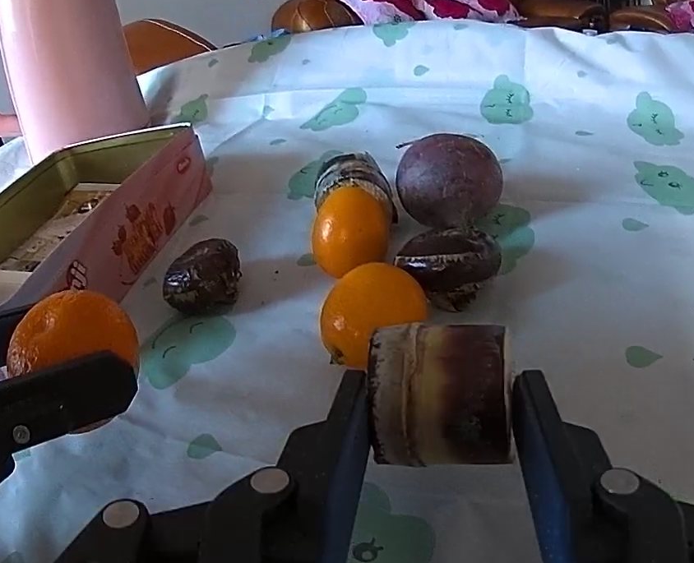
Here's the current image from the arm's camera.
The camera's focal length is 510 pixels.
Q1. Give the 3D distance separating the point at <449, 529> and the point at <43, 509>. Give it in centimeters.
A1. 14.4

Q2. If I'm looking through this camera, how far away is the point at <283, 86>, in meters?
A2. 0.459

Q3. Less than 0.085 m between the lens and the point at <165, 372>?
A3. No

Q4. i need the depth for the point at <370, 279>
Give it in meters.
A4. 0.176

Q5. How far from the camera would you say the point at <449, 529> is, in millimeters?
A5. 126

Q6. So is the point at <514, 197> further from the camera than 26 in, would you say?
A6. No

